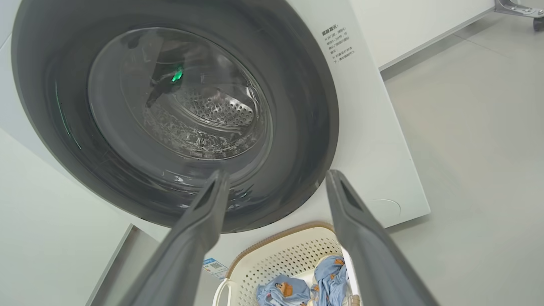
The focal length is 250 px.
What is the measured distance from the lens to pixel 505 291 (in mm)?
386

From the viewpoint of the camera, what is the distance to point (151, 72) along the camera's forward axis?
38.3 cm

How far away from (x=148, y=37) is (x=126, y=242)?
118.7 centimetres

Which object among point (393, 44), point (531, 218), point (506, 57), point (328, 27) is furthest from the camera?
point (393, 44)

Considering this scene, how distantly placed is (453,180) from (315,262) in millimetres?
368

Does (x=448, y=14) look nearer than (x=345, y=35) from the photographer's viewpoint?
No

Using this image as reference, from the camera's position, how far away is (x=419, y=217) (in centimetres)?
54.6

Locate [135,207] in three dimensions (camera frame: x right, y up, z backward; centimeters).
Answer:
(-26.2, -10.5, -46.8)

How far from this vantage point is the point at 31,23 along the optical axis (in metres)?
0.280

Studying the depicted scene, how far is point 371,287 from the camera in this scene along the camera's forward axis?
6.5 centimetres

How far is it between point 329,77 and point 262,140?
0.167 meters

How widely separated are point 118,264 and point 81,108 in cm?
100.5

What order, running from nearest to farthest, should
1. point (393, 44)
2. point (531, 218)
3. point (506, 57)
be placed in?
point (531, 218)
point (506, 57)
point (393, 44)

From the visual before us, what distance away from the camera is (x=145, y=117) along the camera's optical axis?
0.434 m

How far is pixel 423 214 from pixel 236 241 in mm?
407

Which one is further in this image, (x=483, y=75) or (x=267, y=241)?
(x=483, y=75)

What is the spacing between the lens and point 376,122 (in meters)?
0.383

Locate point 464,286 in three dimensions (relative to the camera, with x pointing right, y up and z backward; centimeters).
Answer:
(33.3, -23.0, -42.0)

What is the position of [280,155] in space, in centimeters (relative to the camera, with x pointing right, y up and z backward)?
(1.2, -0.4, -39.2)

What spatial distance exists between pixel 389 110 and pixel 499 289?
348mm

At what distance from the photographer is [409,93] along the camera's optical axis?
86.7 centimetres

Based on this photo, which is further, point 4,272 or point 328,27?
point 4,272

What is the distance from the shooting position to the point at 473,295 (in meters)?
0.404
